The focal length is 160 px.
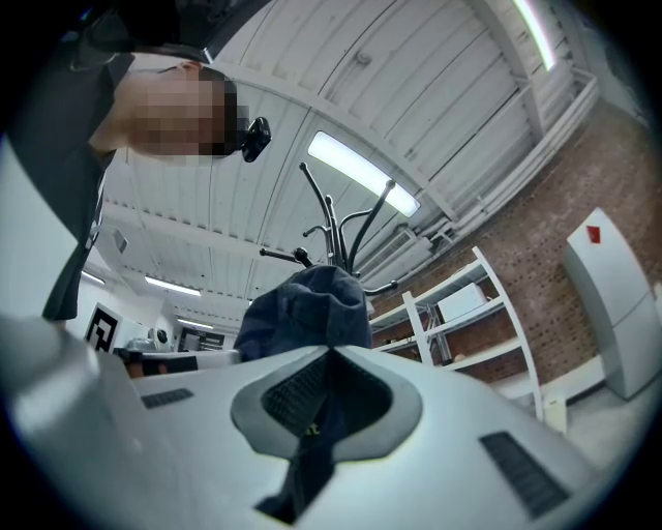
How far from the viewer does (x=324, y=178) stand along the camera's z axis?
154.6 centimetres

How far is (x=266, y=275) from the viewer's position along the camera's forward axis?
291.5 cm

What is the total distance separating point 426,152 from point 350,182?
93.3 cm

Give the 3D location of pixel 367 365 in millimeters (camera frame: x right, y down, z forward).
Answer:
(21, 57, 80)

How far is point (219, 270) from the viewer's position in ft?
8.61

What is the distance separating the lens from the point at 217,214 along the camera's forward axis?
5.639 feet

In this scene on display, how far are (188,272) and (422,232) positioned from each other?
4.35 meters

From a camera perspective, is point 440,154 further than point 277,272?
No

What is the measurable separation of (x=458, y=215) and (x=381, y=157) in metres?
1.66

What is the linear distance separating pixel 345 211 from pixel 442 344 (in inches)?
87.05

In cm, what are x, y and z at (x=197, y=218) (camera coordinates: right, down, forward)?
(-183.1, -66.3, 169.6)

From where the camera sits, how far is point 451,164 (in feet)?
4.57

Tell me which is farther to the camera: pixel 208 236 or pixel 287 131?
pixel 208 236

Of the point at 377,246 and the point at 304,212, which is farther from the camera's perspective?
the point at 377,246

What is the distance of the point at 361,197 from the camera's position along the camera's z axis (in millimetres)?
1765

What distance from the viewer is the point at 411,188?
1.68 meters

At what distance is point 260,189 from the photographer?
1560 millimetres
